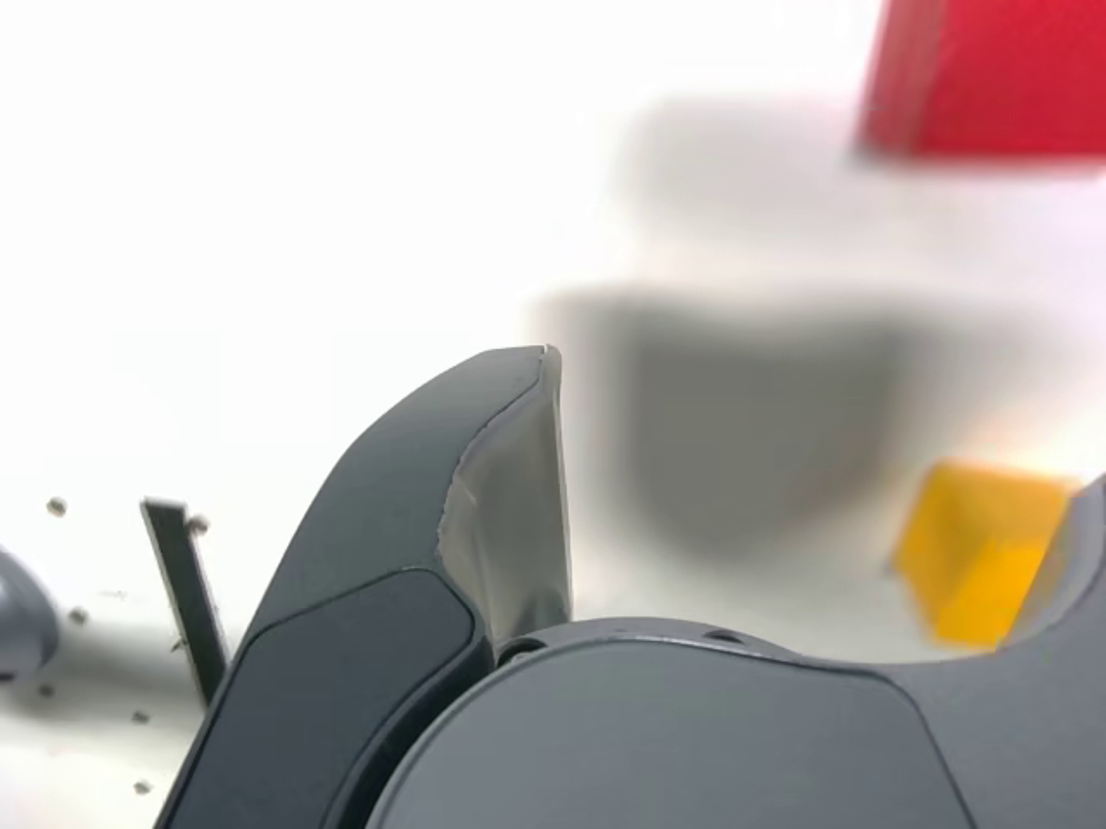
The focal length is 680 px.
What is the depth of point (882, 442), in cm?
21.4
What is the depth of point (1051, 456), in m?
0.208
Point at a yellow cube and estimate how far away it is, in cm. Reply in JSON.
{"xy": [977, 544], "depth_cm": 18.8}
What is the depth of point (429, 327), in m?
0.219
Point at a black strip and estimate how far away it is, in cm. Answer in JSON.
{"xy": [187, 588], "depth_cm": 29.5}
